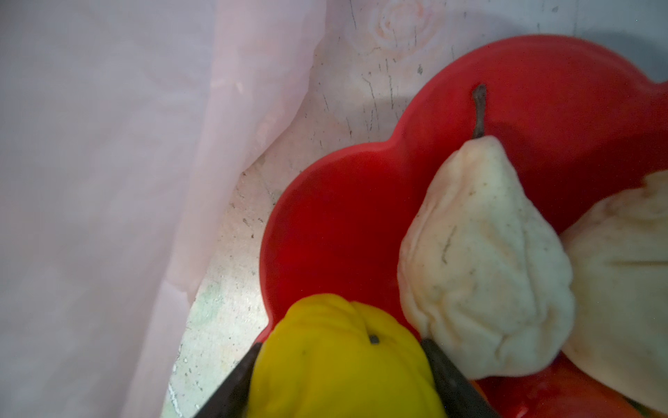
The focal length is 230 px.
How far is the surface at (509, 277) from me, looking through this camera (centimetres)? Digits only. 7.7
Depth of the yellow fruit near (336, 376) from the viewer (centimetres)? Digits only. 6.5
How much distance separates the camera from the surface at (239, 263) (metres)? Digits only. 0.163
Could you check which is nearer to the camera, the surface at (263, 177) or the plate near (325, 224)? plate near (325, 224)
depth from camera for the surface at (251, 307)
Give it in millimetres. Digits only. 164
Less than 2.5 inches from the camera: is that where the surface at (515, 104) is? no
